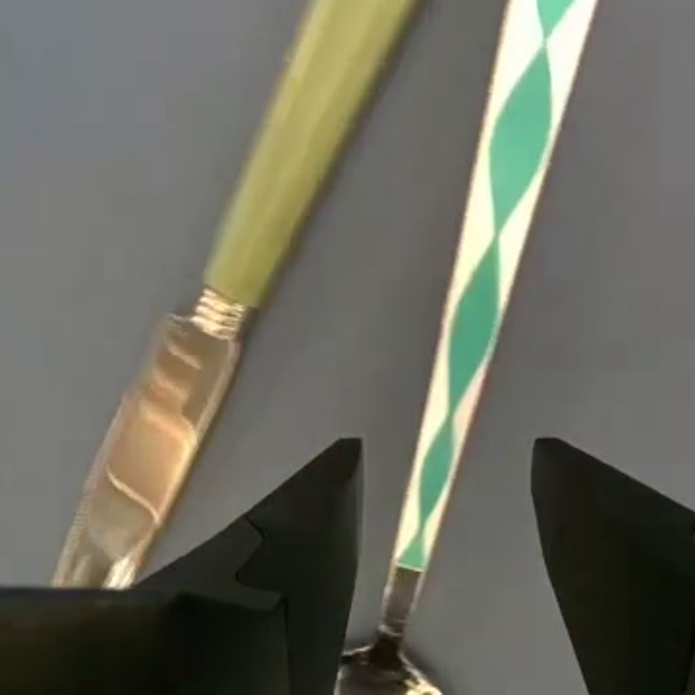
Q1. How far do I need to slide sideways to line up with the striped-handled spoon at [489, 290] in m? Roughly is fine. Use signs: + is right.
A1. 0.01

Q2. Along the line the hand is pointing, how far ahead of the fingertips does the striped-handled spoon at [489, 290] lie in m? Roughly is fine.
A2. 0.03

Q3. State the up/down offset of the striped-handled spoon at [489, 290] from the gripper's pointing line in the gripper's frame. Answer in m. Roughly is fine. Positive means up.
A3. 0.02

